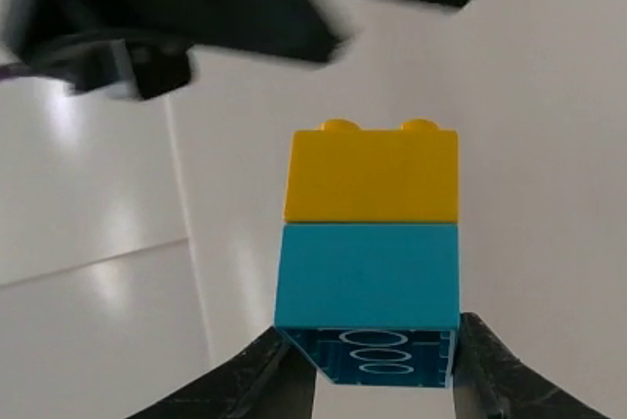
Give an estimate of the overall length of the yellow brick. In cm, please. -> My estimate is 3.0 centimeters.
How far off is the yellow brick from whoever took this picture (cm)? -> Close to 11.2 centimeters.
